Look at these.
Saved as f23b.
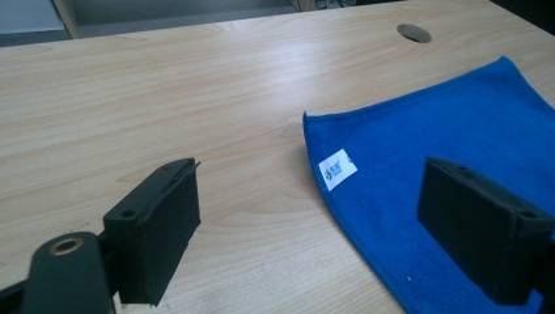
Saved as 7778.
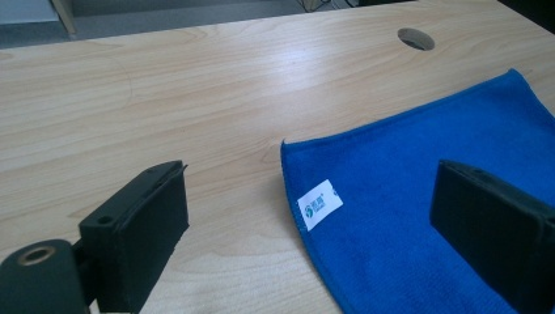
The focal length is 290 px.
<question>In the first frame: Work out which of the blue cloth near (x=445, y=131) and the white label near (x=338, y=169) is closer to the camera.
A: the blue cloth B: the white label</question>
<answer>B</answer>
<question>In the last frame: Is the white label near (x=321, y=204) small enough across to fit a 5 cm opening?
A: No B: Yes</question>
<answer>B</answer>
